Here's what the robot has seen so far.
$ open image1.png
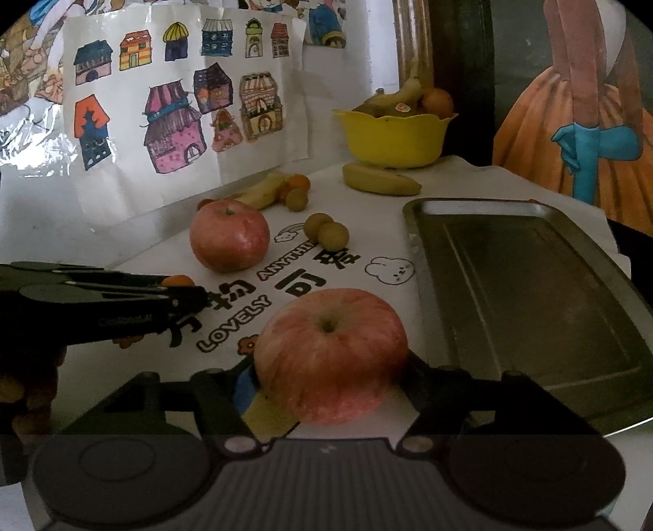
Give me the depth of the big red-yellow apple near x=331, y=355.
The camera is 10.2 cm from the big red-yellow apple near x=331, y=355.
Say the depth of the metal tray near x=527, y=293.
Roughly 19.7 cm from the viewpoint.
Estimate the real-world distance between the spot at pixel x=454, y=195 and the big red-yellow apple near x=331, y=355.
34.8 cm
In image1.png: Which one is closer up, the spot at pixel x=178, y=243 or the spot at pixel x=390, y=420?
The spot at pixel x=390, y=420 is closest.
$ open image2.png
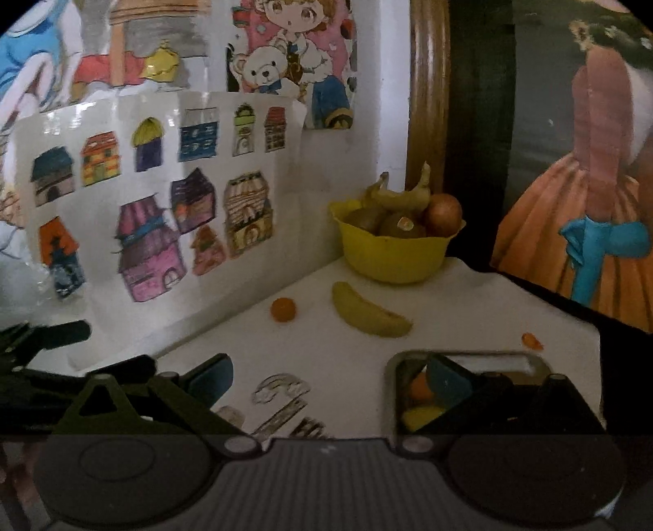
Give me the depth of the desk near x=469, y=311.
Estimated at 41.1 cm.
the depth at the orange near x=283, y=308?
Estimated at 38.5 cm.
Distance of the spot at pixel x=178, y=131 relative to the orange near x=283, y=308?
The distance is about 25.0 cm.
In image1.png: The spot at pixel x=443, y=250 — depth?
I'd estimate 25.7 cm.
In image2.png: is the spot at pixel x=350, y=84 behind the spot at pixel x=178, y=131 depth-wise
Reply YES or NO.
YES
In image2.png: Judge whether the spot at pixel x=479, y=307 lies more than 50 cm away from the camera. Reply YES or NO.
NO
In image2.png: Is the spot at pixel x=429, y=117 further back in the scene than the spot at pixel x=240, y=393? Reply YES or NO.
YES
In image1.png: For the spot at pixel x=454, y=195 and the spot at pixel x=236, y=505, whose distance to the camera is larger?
Probably the spot at pixel x=454, y=195.
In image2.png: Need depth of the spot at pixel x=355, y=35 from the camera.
Estimated at 38.7 cm.
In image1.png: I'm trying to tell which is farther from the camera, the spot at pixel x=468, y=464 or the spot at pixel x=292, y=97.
The spot at pixel x=292, y=97 is deeper.
